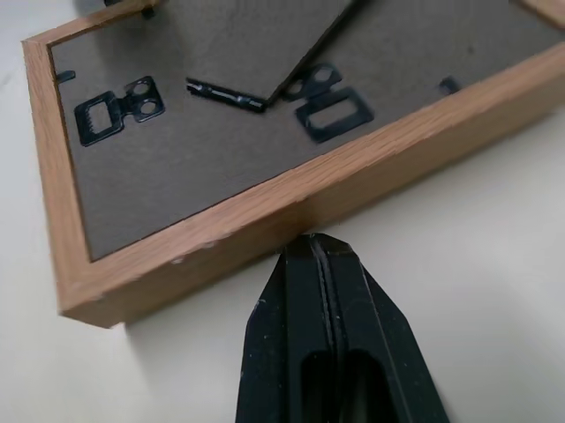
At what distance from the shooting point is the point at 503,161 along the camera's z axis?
0.112m

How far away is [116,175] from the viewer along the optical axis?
0.318 feet

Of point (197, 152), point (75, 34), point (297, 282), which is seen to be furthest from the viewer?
point (75, 34)

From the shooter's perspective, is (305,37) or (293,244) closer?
(293,244)

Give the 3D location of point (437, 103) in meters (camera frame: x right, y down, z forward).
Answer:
(0.044, -0.030, 0.095)

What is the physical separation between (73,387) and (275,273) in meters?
0.069

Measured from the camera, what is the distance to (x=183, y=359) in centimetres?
9.6

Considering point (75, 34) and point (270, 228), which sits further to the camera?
point (75, 34)

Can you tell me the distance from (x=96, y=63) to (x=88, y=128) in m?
0.035

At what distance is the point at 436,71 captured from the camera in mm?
102

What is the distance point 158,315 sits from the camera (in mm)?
103

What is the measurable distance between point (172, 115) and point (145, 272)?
0.053 meters

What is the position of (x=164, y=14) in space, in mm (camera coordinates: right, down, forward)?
(-46, -81, 141)

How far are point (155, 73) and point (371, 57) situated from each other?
0.073 m

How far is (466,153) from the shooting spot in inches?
4.52

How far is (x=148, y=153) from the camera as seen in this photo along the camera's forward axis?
101 mm

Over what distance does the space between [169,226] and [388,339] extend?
0.056 metres

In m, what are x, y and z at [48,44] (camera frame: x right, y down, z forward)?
(-0.093, -0.068, 0.139)

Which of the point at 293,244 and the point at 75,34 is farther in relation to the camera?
the point at 75,34

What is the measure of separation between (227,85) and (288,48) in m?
0.024

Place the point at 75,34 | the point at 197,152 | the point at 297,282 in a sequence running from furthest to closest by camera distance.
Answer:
1. the point at 75,34
2. the point at 197,152
3. the point at 297,282

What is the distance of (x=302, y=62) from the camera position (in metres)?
0.112

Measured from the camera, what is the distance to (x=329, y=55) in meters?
0.114
